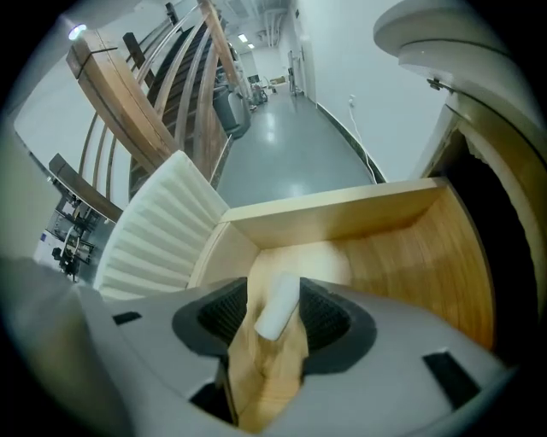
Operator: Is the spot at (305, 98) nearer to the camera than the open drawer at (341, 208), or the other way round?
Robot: The open drawer at (341, 208)
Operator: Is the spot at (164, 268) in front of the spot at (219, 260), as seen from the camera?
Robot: Yep
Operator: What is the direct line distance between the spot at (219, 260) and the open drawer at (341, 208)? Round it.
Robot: About 5 in
